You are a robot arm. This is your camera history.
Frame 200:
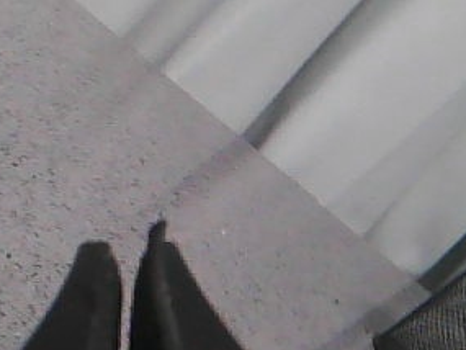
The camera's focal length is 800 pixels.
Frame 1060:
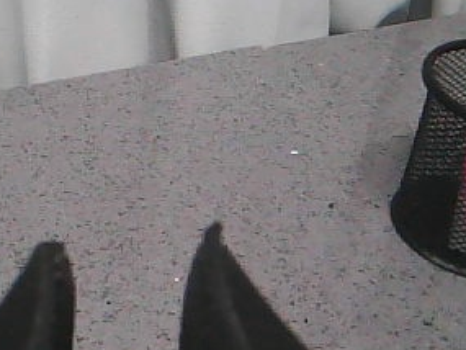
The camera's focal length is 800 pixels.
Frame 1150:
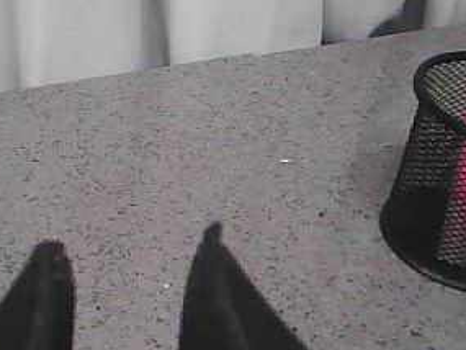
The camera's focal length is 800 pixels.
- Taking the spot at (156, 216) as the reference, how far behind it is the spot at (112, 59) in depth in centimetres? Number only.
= 11.1
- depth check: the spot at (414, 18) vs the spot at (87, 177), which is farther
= spot at (414, 18)
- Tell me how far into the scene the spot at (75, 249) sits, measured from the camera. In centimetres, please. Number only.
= 43.6
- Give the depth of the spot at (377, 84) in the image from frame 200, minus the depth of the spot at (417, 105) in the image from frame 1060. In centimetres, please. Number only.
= 9.9
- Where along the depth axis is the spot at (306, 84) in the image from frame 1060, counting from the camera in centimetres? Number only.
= 58.3
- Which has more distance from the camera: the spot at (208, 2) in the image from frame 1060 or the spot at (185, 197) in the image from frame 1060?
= spot at (208, 2) in the image from frame 1060
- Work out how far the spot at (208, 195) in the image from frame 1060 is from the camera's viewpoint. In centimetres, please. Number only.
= 47.8
